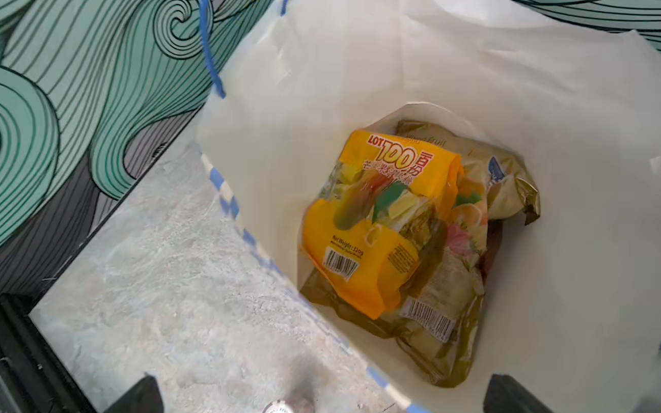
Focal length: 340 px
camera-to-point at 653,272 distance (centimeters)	20.0
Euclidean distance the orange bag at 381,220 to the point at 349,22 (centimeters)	17.7
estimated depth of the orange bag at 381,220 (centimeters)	35.8
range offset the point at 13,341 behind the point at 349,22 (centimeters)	21.1
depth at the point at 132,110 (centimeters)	53.8
